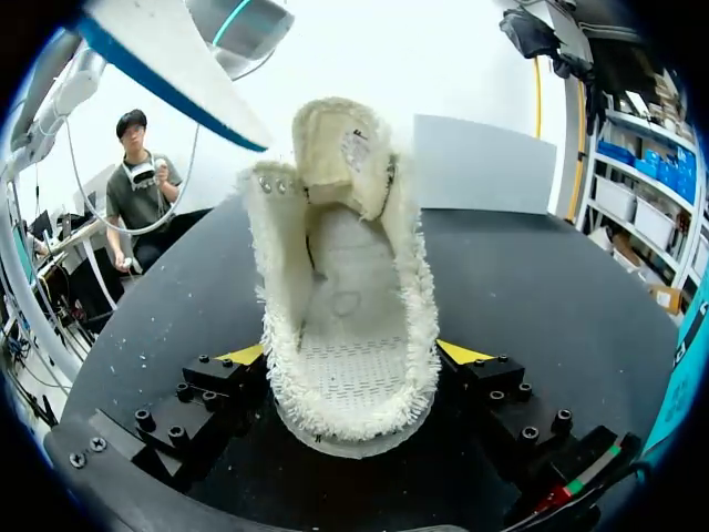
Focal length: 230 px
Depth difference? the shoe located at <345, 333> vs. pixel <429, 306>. 0.038 m.
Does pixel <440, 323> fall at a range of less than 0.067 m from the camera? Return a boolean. False
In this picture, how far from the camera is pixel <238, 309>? 0.159 m.
